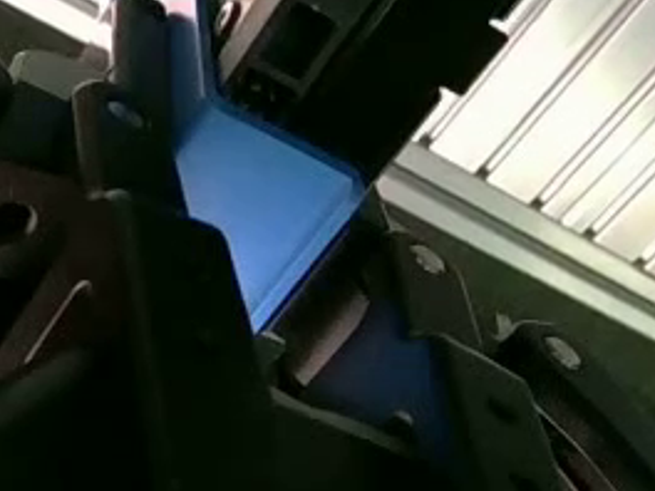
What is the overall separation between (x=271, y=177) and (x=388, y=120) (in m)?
0.017

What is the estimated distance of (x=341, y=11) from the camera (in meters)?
0.124

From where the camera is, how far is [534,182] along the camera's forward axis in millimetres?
567

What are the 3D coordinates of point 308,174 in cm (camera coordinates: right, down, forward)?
(-0.3, -0.9, 13.0)

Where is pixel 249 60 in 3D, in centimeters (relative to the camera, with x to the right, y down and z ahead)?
(-1.0, -2.4, 12.7)

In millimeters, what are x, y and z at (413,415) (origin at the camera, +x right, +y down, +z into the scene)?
(8, 17, 106)

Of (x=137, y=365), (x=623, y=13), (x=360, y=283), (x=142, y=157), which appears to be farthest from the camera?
(x=623, y=13)

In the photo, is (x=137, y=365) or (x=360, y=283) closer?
(x=137, y=365)

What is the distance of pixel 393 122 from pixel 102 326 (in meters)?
0.057

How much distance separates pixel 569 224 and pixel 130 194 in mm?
515

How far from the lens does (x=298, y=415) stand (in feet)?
0.313

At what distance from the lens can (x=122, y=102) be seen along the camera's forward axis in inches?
4.61

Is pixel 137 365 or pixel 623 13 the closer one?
pixel 137 365

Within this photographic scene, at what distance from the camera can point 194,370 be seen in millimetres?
82

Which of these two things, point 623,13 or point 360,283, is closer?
point 360,283

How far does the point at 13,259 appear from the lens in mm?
107

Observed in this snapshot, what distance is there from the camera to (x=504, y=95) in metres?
0.532

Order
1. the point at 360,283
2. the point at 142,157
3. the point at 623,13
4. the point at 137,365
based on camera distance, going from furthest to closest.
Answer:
the point at 623,13
the point at 360,283
the point at 142,157
the point at 137,365

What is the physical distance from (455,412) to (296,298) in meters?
0.043

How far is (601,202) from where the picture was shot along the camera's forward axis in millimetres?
581

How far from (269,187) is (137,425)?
0.194 feet

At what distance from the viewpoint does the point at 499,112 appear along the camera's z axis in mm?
539

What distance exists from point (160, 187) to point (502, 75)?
439 mm
